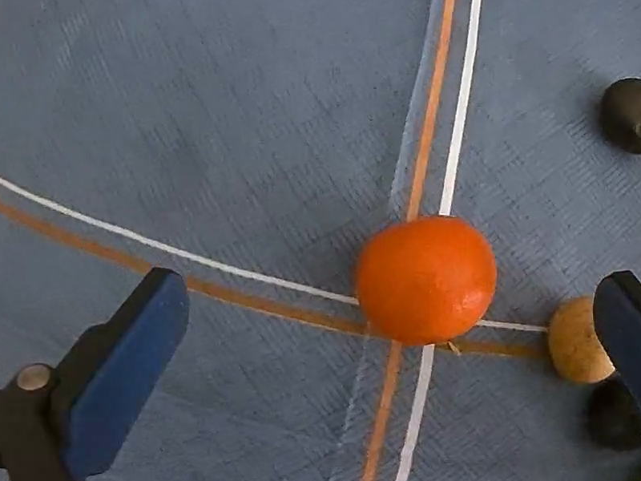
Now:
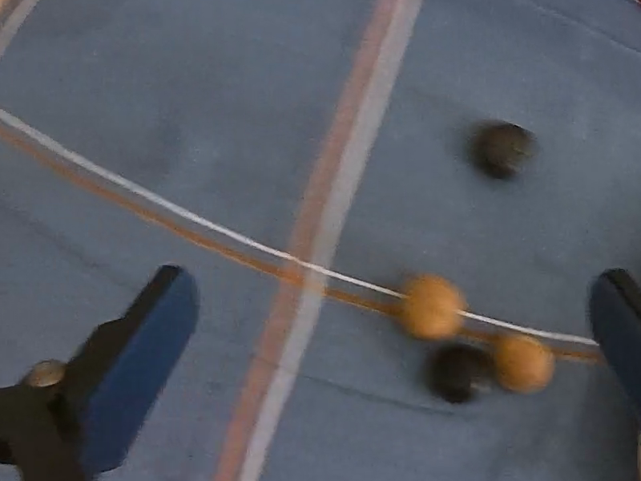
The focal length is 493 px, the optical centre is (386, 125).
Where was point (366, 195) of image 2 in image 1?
[482, 201]
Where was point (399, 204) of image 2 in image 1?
[525, 206]
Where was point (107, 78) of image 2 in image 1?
[86, 85]
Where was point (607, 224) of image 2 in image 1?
out of view
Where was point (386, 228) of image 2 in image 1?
[515, 243]
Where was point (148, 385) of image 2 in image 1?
on the gripper
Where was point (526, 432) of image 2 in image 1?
out of view
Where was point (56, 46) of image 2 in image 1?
[13, 53]
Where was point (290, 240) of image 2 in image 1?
hidden
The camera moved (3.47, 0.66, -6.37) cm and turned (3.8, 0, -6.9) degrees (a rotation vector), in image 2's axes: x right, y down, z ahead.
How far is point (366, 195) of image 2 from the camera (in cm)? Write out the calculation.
Same point in image 1: (482, 201)
Lens distortion: small
With the camera's turn undone = (482, 201) rotated by (-3.8, 0, 6.9) degrees = (471, 246)
Parallax in x = 471 − 366 = 105 px
Pixels from centre = 471 − 386 = 85 px
Depth = (focal length × move right − pixels from centre × move ahead) ÷ parallax = (493 × 3.47 − 85 × (-6.37)) ÷ 105 = (1710.71 − (-541.45)) ÷ 105 = 2252.16 ÷ 105 = 21.4 cm
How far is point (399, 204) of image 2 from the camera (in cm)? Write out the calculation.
Same point in image 1: (525, 206)
Lens distortion: small
With the camera's turn undone = (525, 206) rotated by (-3.8, 0, 6.9) degrees = (514, 256)
Parallax in x = 514 − 399 = 115 px
Pixels from centre = 514 − 386 = 128 px
Depth = (focal length × move right − pixels from centre × move ahead) ÷ parallax = (493 × 3.47 − 128 × (-6.37)) ÷ 115 = (1710.71 − (-815.36)) ÷ 115 = 2526.07 ÷ 115 = 22.0 cm
